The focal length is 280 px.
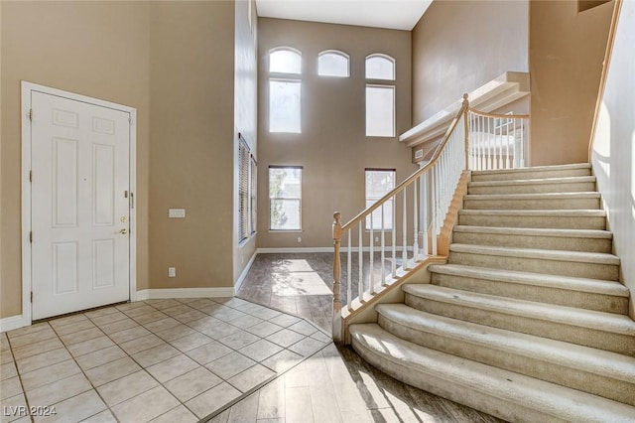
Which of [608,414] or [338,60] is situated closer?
[608,414]

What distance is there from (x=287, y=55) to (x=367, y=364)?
7.46 m

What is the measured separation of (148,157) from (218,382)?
2921 millimetres

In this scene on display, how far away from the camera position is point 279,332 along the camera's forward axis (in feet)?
8.77

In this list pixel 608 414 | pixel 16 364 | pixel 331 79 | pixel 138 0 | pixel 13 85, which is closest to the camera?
pixel 608 414

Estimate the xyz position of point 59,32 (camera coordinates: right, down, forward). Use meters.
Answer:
(-2.73, -1.89, 2.95)

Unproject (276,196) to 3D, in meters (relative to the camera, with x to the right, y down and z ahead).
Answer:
(-1.07, -0.40, 7.26)

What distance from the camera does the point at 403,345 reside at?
207 cm

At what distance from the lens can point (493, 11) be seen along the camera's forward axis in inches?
198

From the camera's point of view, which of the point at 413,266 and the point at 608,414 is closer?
the point at 608,414

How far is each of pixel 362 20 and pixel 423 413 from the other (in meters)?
8.38

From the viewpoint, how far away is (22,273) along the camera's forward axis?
9.09ft

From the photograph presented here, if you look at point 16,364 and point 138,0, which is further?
point 138,0

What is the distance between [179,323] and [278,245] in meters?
4.38

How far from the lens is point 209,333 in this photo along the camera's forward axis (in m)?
2.65

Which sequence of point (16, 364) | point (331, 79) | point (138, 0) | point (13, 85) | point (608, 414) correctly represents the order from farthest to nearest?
point (331, 79), point (138, 0), point (13, 85), point (16, 364), point (608, 414)

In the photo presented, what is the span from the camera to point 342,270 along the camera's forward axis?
4887 mm

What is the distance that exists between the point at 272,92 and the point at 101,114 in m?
4.64

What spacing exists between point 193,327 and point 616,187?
386cm

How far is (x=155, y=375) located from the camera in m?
1.99

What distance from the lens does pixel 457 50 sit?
596 centimetres

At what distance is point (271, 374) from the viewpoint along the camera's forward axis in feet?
6.58

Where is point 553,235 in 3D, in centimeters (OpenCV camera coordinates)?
(201, 21, 238)
